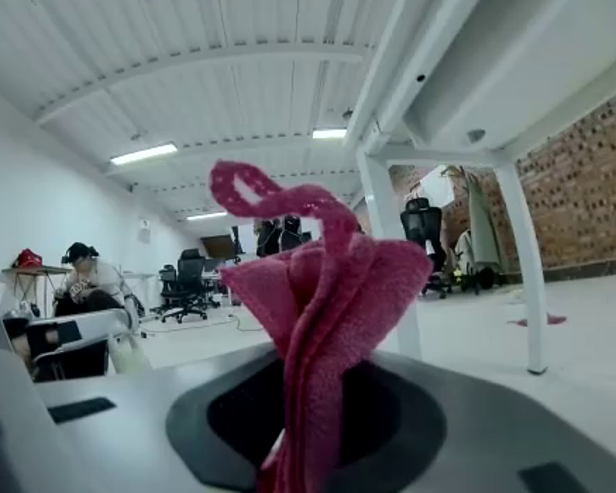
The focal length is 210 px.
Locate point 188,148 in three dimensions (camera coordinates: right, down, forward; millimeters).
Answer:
(-2154, -1751, 3310)

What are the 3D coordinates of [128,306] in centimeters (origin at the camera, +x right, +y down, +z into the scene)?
(-185.5, 63.5, 179.0)

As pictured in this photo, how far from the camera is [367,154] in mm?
449

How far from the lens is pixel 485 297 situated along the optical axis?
1.574 m

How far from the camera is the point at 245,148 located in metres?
3.387

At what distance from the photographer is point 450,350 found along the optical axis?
82.6cm

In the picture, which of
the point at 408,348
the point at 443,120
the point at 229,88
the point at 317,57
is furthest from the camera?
the point at 229,88

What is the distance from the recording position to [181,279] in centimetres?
310.0

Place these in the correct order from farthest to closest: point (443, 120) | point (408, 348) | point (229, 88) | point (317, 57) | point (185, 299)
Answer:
point (185, 299)
point (229, 88)
point (317, 57)
point (408, 348)
point (443, 120)

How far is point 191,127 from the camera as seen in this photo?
9.270ft

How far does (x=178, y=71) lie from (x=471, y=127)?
280.2cm

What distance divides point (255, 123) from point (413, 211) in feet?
8.795

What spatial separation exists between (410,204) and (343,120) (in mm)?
1989

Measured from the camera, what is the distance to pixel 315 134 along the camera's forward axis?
288.7 centimetres

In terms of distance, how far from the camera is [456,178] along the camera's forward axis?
2.104 m

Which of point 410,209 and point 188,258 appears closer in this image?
point 410,209

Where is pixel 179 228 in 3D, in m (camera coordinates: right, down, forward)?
(-3.936, -0.523, 5.937)

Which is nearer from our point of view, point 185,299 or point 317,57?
point 317,57

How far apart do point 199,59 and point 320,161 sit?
10.295 feet

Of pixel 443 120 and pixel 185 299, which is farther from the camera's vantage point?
pixel 185 299

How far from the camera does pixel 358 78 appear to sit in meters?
2.342

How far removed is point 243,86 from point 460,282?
3.565 meters

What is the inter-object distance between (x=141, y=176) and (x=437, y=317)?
217.12 inches
